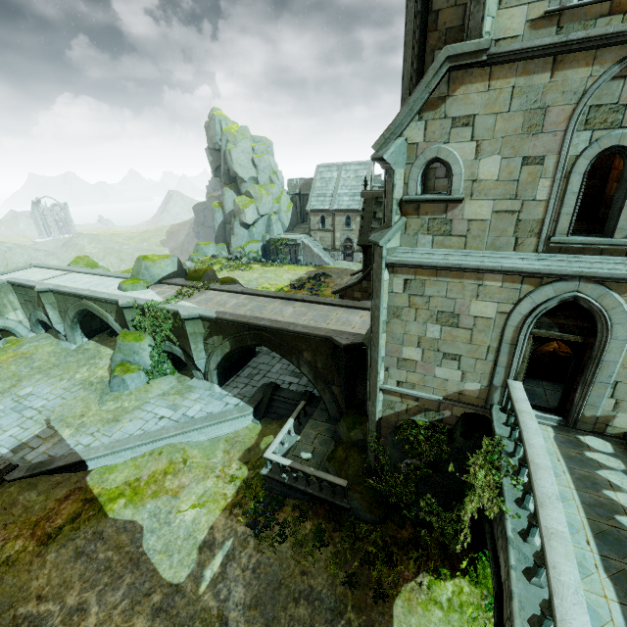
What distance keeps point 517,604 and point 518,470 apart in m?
2.53

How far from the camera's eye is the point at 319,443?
14836mm

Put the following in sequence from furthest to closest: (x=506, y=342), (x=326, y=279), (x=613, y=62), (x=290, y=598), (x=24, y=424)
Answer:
(x=326, y=279)
(x=24, y=424)
(x=290, y=598)
(x=506, y=342)
(x=613, y=62)

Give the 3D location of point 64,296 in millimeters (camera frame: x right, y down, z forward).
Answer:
(-18044, -1241, 22688)

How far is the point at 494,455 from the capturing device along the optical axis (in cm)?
732

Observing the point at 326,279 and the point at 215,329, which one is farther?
the point at 326,279

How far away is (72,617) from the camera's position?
34.3ft

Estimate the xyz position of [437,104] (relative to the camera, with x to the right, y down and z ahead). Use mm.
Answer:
(2934, -4952, 7422)

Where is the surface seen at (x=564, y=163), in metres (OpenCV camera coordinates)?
(5.54, -3.31, 6.91)

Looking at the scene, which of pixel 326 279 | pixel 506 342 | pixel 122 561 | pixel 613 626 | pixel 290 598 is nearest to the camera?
pixel 613 626

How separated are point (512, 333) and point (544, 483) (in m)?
4.19

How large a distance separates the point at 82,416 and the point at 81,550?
7294 millimetres

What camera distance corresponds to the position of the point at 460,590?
399 inches

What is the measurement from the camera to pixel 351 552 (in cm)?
1115

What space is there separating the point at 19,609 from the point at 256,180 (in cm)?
5006

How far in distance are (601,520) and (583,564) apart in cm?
121

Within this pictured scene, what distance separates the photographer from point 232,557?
38.5 feet

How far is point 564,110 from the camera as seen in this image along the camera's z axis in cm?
657

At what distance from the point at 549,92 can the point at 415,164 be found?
2856 millimetres

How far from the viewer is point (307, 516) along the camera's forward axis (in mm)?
12586

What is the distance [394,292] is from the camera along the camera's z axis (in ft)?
31.2

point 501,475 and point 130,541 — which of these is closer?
point 501,475

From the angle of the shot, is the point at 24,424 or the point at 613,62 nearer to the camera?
the point at 613,62
